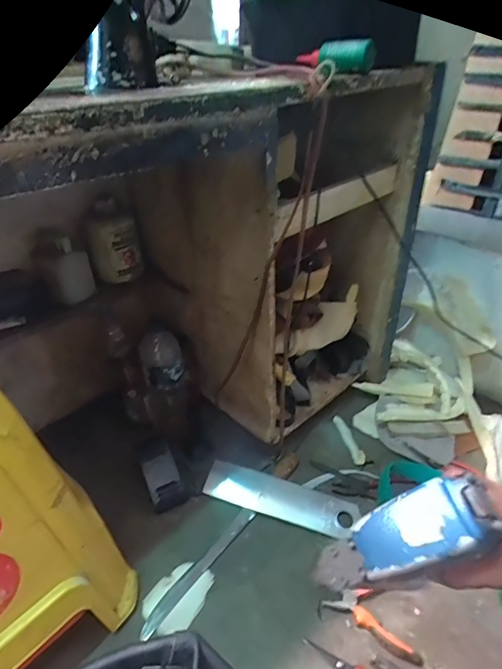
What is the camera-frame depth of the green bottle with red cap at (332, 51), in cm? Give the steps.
Opposite edges: (296, 57), (375, 57)
Actual size parallel to the image plane ≈ 11.1 cm
Size in pixels = 375 - 296 = 79 px
Focal length ≈ 420 px
Distance = focal length · actual size / size in pixels = 420 · 11.1 / 79 = 59.0 cm
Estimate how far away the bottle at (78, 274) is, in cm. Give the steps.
Opposite edges: (66, 235), (79, 303)
Actual size parallel to the image plane ≈ 12.7 cm
Size in pixels = √((79 - 66)² + (303 - 235)²) = 69 px
Distance = focal length · actual size / size in pixels = 420 · 12.7 / 69 = 77.3 cm
